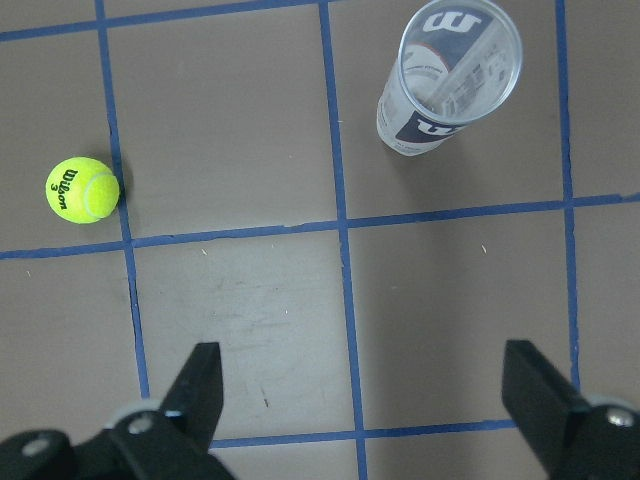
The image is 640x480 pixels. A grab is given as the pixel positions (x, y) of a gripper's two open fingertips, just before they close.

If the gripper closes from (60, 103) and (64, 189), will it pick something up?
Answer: No

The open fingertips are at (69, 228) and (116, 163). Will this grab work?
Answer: Yes

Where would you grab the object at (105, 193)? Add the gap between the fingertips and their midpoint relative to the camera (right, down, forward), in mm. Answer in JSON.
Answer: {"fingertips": [[86, 147], [88, 232]], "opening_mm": 87, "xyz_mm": [-247, -49, 478]}

